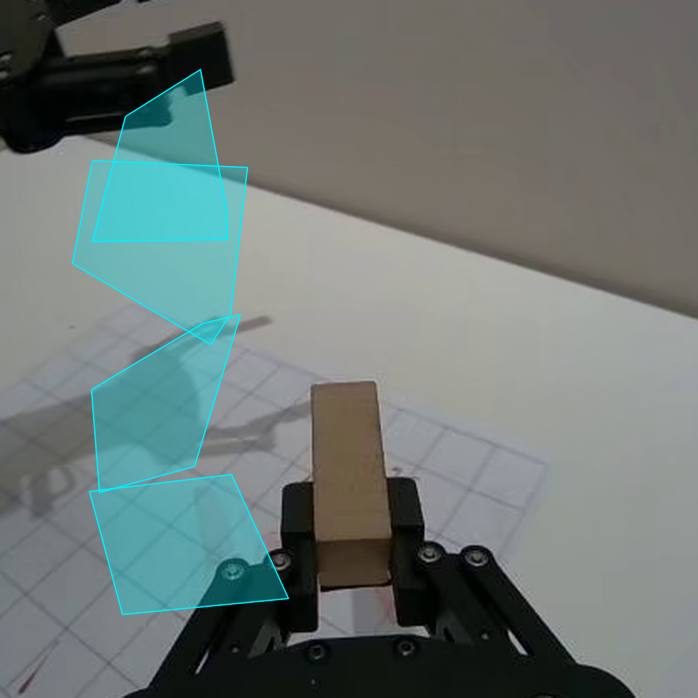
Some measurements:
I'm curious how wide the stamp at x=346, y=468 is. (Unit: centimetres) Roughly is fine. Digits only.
2
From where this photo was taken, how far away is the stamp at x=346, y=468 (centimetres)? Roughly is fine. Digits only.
17
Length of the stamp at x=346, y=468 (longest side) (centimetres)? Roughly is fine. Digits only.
5
